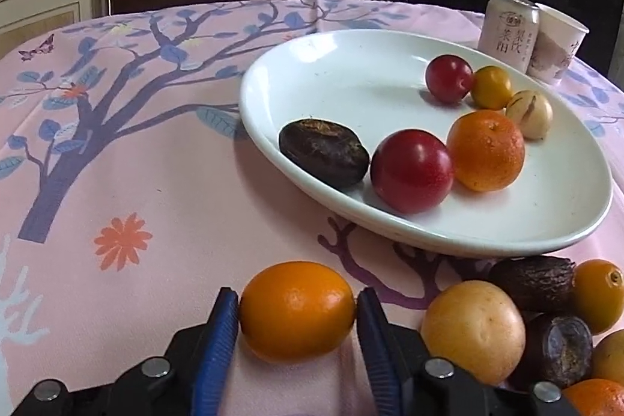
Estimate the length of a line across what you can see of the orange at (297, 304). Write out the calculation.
Physical size ≈ 3.5 cm
Endpoints: (297, 261), (297, 362)
Apparent size = 362 - 261 = 101 px
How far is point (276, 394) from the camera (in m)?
0.13
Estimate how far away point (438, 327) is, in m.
0.12
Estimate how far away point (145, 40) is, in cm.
35.8
